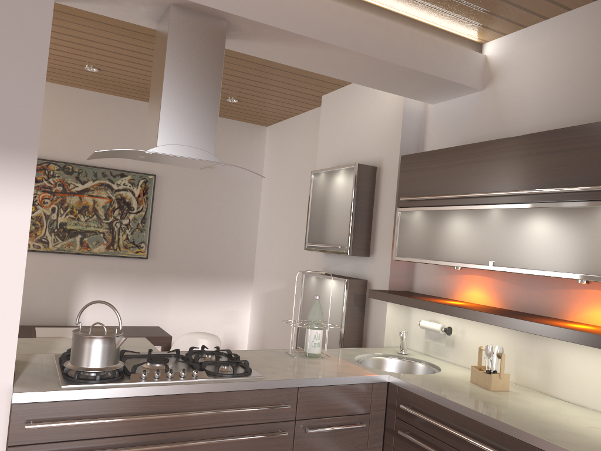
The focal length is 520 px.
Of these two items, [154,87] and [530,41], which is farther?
[530,41]

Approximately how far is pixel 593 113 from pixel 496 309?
99 centimetres

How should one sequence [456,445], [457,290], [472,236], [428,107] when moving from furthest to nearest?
[428,107] → [457,290] → [472,236] → [456,445]

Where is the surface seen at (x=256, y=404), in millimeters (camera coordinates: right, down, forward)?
(-185, 746, 2173)

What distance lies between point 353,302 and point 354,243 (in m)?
0.38

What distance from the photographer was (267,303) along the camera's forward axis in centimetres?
506

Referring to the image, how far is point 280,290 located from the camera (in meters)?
4.86

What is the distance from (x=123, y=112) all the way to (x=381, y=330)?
3147mm

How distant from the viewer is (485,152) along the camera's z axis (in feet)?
7.95

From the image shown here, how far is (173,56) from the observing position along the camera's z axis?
2.15 meters

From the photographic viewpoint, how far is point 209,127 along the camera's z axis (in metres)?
2.23

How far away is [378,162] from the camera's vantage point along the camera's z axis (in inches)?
135

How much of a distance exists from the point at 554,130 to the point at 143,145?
12.3ft

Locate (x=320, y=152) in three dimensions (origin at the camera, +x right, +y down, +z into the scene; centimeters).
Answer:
(16, -58, 414)

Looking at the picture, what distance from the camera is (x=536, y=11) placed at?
249 centimetres

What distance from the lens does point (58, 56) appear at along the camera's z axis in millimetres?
3785

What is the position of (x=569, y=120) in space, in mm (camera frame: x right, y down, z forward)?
(1243, -488, 2409)

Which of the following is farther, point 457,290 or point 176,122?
point 457,290

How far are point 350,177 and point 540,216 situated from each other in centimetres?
147

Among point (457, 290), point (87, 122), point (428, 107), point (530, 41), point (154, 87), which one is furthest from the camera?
point (87, 122)

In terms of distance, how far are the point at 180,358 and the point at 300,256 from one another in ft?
7.36

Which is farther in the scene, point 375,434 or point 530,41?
point 530,41

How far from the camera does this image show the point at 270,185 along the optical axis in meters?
5.28
